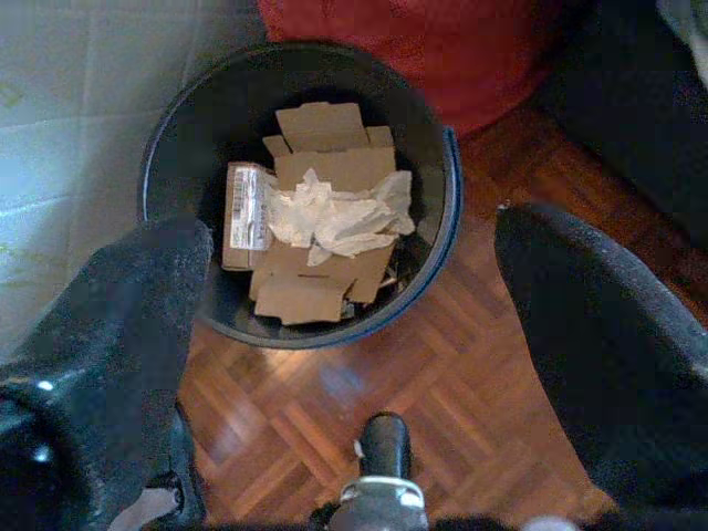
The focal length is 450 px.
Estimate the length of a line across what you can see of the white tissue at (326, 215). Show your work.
Actual span ~ 17.0 cm
Edge pixels: (270, 220), (408, 210)
Span in the image = sqrt((408 - 270)**2 + (220 - 210)**2) = 138 px
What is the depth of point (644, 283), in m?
0.066
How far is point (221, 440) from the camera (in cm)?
64.1
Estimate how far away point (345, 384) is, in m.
0.640
